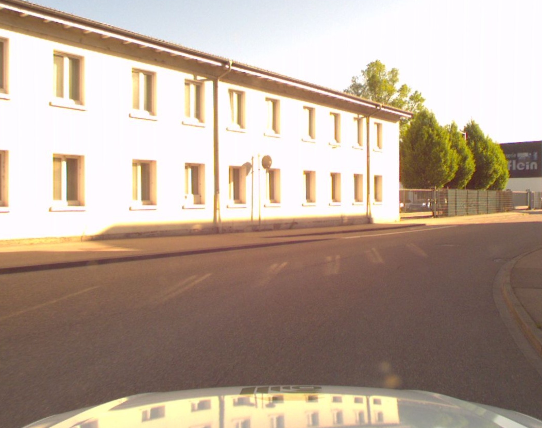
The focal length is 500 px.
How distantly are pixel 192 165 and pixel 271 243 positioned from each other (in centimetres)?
502

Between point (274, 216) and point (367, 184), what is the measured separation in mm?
8116

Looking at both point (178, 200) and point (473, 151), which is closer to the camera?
point (178, 200)

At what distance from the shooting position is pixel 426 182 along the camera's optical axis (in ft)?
118

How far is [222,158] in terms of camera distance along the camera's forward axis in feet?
64.2

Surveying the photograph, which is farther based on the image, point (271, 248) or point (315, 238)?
point (315, 238)

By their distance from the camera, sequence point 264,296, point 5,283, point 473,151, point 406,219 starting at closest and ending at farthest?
point 264,296, point 5,283, point 406,219, point 473,151

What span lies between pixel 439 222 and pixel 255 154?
1540 centimetres

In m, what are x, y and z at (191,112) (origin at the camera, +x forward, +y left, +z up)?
(18.51, 2.94, 3.75)

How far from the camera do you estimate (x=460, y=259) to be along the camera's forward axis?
41.9 ft

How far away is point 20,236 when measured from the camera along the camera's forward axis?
13.8 meters

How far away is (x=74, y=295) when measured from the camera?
7.72 m

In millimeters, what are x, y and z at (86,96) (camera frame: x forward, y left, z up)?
(15203, 5612, 3578)

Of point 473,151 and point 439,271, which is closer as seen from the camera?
point 439,271

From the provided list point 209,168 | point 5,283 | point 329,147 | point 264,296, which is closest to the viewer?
point 264,296

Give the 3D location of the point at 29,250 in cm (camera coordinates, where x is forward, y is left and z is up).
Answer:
(1280, 612, -90)

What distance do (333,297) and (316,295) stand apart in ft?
0.90

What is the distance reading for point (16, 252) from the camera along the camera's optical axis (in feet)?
40.6

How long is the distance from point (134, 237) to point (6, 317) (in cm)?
1032

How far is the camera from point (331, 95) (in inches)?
945

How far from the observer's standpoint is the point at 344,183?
2610 cm

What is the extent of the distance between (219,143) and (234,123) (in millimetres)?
1414

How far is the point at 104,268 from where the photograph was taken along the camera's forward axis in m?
10.6
